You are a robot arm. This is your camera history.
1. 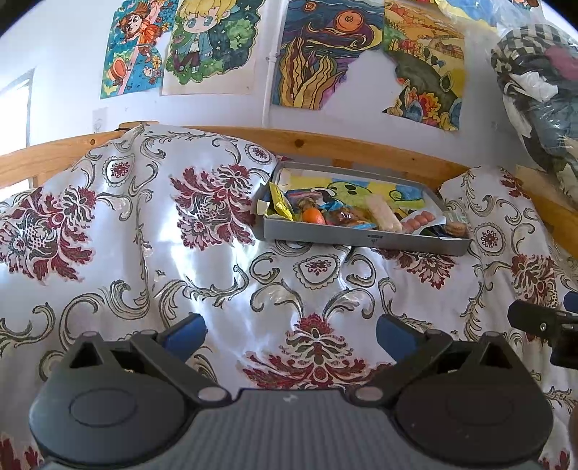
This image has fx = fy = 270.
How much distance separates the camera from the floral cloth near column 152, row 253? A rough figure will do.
0.28 metres
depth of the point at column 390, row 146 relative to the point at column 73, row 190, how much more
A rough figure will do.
0.31 metres
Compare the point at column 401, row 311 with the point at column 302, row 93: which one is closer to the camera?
the point at column 401, row 311
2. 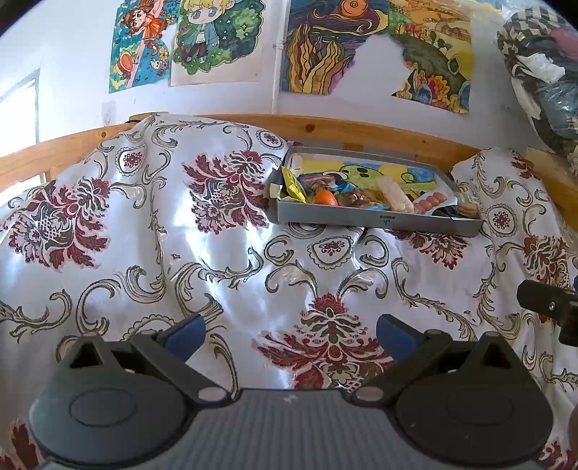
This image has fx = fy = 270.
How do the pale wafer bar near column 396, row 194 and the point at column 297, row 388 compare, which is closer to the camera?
the point at column 297, row 388
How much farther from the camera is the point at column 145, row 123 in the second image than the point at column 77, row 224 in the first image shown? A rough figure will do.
0.16 metres
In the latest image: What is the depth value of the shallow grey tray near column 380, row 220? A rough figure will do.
0.39 metres
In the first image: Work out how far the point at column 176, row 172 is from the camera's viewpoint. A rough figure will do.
0.39 metres
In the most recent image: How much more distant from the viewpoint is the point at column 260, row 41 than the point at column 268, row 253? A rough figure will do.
0.16 metres
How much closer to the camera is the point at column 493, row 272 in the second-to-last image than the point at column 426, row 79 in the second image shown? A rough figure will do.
0.18 metres
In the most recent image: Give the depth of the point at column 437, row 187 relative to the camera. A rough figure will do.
0.53 metres
